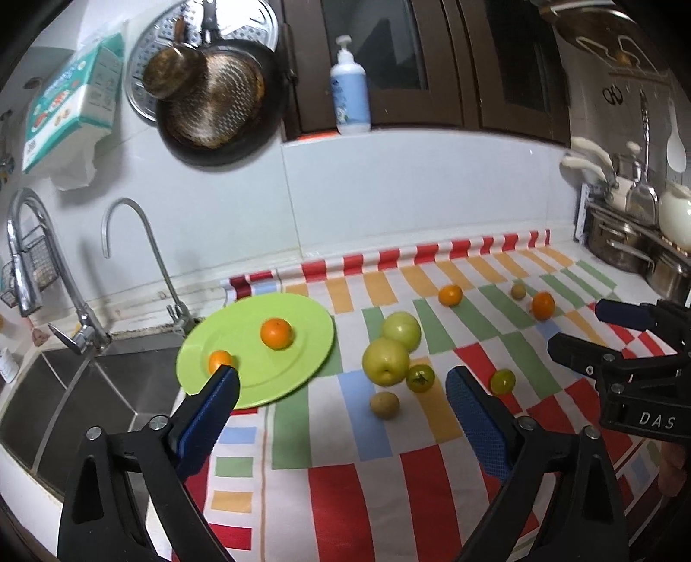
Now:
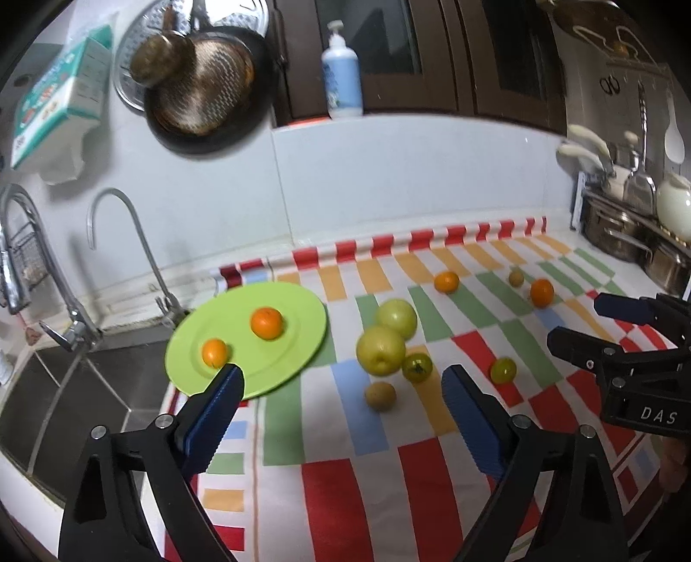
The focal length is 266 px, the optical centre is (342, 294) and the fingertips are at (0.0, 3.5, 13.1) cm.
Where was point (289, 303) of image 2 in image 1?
[297, 314]
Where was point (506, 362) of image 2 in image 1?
[506, 373]
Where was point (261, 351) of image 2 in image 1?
[270, 360]
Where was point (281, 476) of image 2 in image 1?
[289, 480]
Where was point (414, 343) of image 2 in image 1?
[418, 355]
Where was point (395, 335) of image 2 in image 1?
[399, 347]
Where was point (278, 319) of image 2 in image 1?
[287, 329]
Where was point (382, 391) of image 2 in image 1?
[386, 400]
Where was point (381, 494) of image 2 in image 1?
[384, 498]
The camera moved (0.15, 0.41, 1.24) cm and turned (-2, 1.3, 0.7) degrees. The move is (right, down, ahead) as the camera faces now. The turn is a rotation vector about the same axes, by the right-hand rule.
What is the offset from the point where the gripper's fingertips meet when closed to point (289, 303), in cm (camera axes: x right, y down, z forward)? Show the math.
In image 1: (297, 314)
Lens distortion: small
Corrected for the turn = (297, 314) rotated by (2, -1.3, -0.7) degrees = (291, 305)
Shift in x = 291 - 289 = 2 px, too small to triangulate
Depth by eye ≈ 36.2 cm
Right of the camera = (x - centre x) · depth / focal length = (289 - 342) · 36.2 / 266 = -7.2 cm
Down from the camera = (y - centre y) · depth / focal length = (303 - 294) · 36.2 / 266 = 1.2 cm
Offset = (right, down, depth) - fingertips = (-7.2, 1.2, 36.2) - (0.0, 3.5, 13.1) = (-7.2, -2.3, 23.1) cm
Is that point where the fingertips would close? no
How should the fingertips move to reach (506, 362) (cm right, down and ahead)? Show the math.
In image 1: (506, 373)
Lens distortion: too large to triangulate
Depth by eye ≈ 21.1 cm
Right of the camera ≈ 15.5 cm
Down from the camera ≈ 6.5 cm
Offset = (right, down, depth) - fingertips = (15.5, 6.5, 21.1) - (0.0, 3.5, 13.1) = (15.5, 3.0, 8.0) cm
Is that point where the fingertips would close? no
